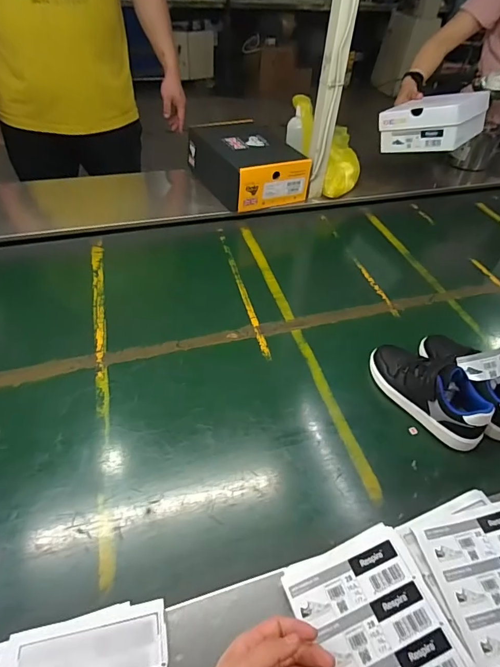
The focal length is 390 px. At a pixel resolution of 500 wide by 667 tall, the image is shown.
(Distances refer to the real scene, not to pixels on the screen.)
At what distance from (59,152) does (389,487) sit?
1344mm

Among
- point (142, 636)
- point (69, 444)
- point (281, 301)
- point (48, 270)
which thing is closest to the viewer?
point (142, 636)

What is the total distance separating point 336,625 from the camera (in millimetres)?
400

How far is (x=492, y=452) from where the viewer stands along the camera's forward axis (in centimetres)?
58.2

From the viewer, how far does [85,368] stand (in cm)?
64.9

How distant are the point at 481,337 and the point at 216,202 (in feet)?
2.22

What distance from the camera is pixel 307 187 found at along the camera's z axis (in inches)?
39.75

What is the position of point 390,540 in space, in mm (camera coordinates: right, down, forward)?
(160, 235, 448)

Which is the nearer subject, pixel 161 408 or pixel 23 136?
pixel 161 408

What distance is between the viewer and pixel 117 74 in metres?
1.12

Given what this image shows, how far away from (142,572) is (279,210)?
846 millimetres

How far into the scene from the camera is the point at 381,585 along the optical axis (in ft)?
1.38

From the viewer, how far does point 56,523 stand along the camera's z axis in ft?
1.60

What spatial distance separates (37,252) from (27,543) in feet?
4.06

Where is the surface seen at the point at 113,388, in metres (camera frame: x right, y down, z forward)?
(-0.219, 0.087, 0.630)

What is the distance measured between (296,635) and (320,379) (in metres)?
0.36

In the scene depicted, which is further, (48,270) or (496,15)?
(48,270)

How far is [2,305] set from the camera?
4.652 ft

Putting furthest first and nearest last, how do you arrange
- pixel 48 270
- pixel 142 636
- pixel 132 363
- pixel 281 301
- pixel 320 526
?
pixel 48 270 → pixel 281 301 → pixel 132 363 → pixel 320 526 → pixel 142 636

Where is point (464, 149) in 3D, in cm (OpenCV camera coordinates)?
(66.0, -56.7, 119.8)

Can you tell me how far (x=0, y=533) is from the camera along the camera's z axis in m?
0.48

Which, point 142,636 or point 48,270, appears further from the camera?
point 48,270

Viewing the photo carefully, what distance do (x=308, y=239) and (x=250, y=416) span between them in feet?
2.31
